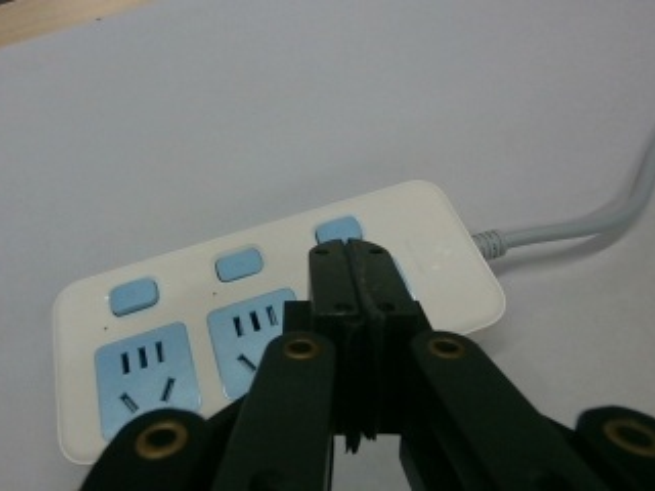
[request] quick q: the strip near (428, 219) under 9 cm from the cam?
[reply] No
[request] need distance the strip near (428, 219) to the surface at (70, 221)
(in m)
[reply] Approx. 0.177 m
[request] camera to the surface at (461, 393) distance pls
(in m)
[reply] Approx. 0.063 m
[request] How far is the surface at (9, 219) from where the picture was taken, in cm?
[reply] Approx. 22.2 cm
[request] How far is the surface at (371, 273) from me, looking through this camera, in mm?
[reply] Approx. 96 mm
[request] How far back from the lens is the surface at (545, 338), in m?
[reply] Approx. 0.194 m
